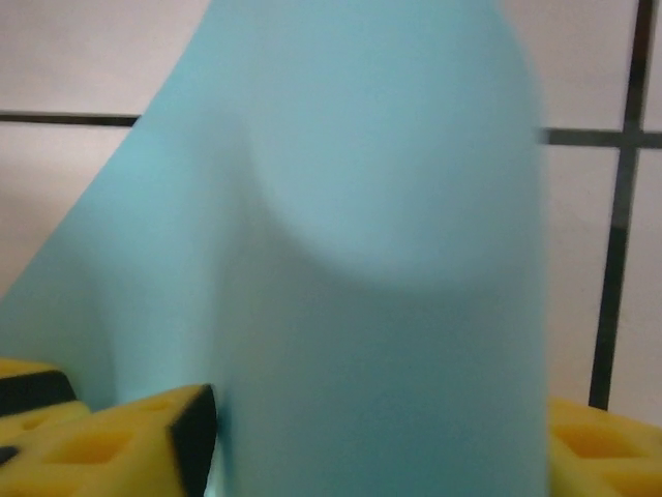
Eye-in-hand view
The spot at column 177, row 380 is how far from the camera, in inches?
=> around 4.7 inches
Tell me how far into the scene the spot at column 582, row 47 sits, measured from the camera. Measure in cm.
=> around 9.4 centimetres
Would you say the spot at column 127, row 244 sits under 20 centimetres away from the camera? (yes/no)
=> yes
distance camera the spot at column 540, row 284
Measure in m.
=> around 0.093 metres
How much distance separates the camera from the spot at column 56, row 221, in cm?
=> around 13.3 centimetres
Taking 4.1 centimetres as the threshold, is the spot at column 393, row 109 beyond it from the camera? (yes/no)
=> yes
